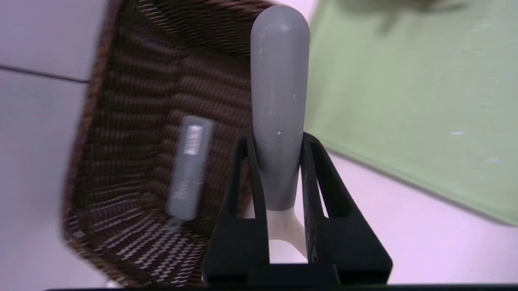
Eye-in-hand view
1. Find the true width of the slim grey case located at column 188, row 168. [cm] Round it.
Maybe 4 cm.
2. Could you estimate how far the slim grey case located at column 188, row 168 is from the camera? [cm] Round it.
About 32 cm from the camera.
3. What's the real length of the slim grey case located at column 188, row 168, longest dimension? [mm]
Roughly 148 mm.
